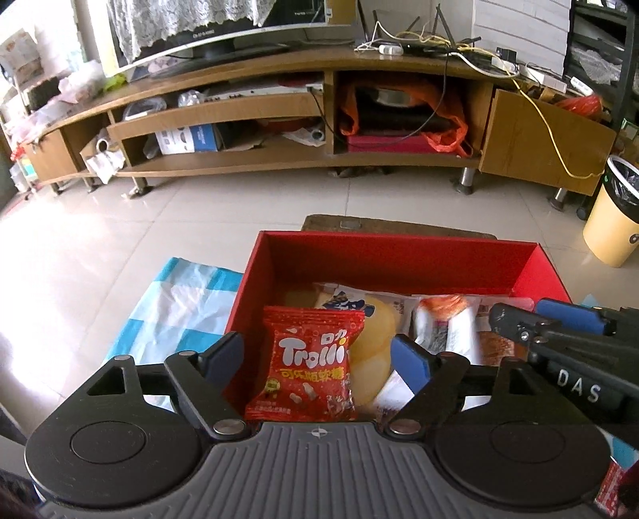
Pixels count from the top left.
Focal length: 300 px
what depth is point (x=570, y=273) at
60.8 cm
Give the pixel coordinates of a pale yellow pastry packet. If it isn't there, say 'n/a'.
(x=376, y=347)
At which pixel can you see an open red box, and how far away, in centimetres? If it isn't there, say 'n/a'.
(x=399, y=239), 26.0 cm
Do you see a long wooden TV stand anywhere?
Yes
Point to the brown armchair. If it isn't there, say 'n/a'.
n/a
